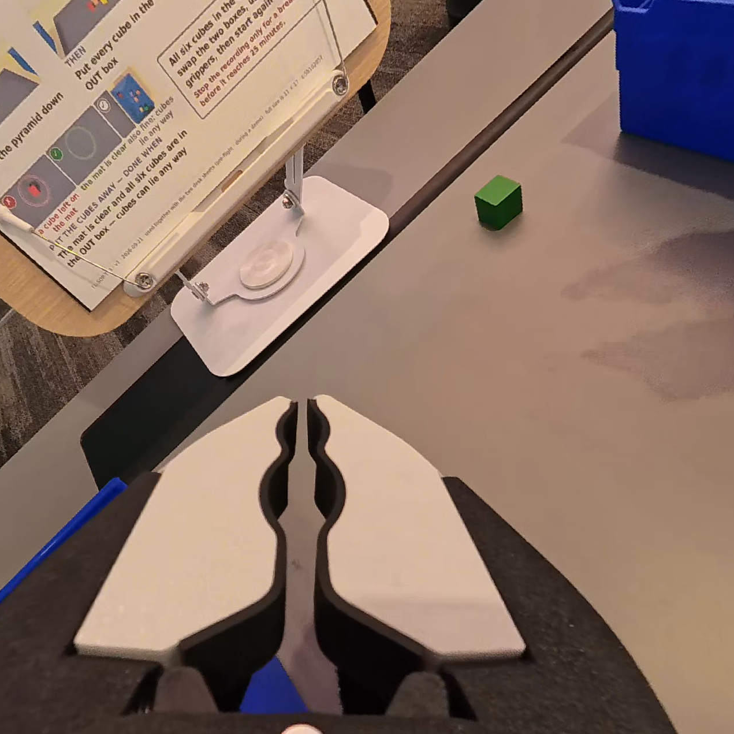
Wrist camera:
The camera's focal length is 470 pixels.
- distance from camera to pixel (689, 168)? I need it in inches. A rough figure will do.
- 15 inches
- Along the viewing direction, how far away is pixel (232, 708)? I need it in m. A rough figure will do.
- 0.27 metres
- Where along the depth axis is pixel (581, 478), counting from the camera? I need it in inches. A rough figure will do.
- 11 inches
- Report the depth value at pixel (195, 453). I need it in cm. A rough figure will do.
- 10 centimetres
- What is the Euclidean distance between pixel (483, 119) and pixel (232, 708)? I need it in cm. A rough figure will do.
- 55 centimetres
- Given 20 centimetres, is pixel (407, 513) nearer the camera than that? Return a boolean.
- True
